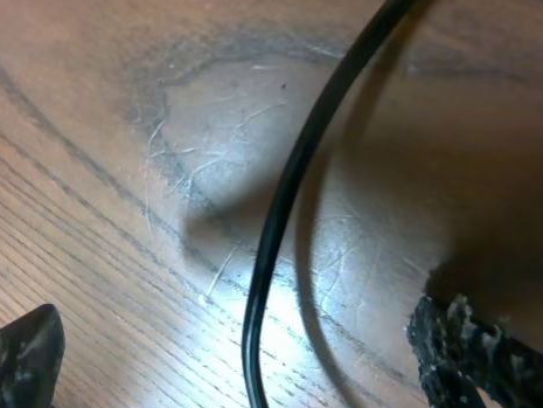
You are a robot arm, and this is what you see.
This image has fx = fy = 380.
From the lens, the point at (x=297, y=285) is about 112 mm away.
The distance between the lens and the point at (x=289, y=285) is 113 mm.
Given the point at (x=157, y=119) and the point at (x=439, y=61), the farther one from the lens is the point at (x=157, y=119).
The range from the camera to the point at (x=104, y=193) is 125 mm.
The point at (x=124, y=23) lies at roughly 106 mm from the camera.
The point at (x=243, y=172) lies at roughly 108 mm from the camera.
